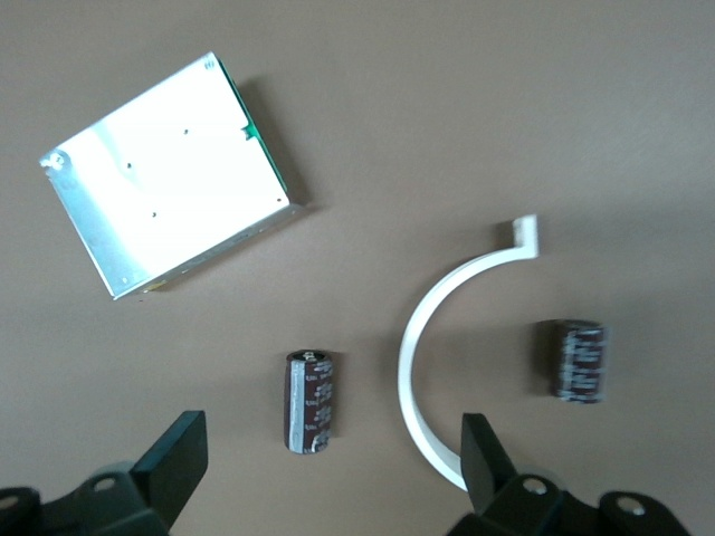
The lateral correction needed for the electrolytic capacitor is to the left.
Along the camera's viewing axis, the electrolytic capacitor is 10.8 inches out.
